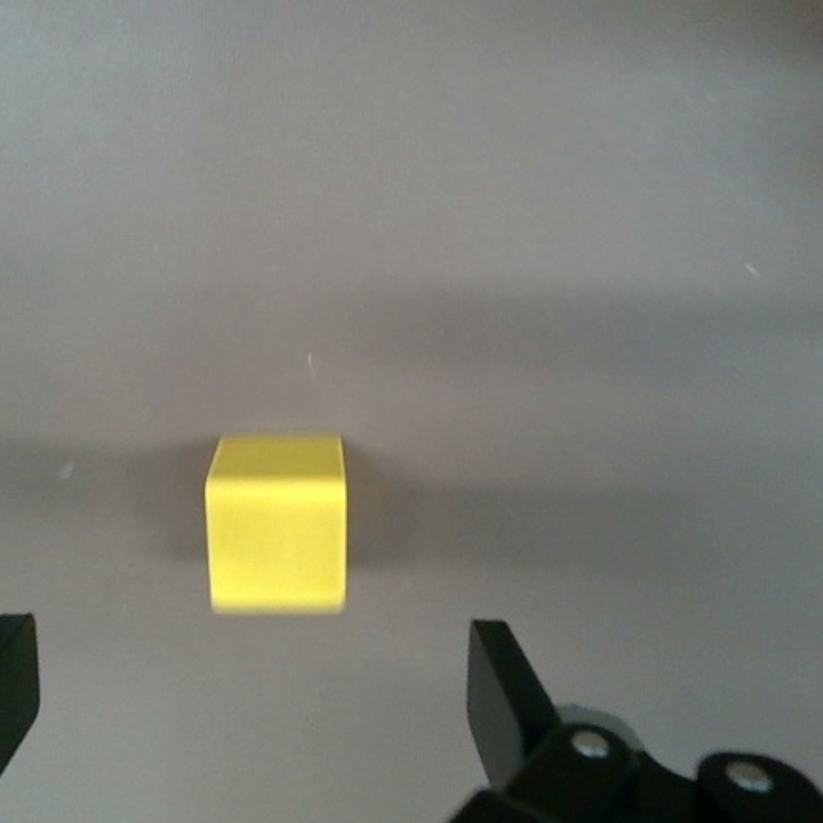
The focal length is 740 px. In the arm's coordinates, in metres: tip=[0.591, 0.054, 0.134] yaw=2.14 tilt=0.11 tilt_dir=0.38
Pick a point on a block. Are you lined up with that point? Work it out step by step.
Block: at (275, 490)
Going straight down, the gripper lands at: (281, 474)
Offset right in the picture ≈ -0.002 m
Offset up in the picture ≈ -0.003 m
Picture right, in the arm's axes = (cos(yaw), sin(yaw)) = (cos(2.14), sin(2.14)) = (-0.539, 0.842)
Picture up, in the arm's axes = (-sin(yaw), cos(yaw)) = (-0.842, -0.539)
Move = offset right × picture right + offset up × picture up = -0.002 × (-0.539, 0.842) + (-0.003) × (-0.842, -0.539) = (0.004, 0.000) m
Target = tip + move = (0.591, 0.054) + (0.004, 0.000) = (0.595, 0.054) m
Distance to move = √(0.004² + 0.000²) = 0.004 m
Lined up (within 0.02 m)? 0.004 < 0.02, so yes
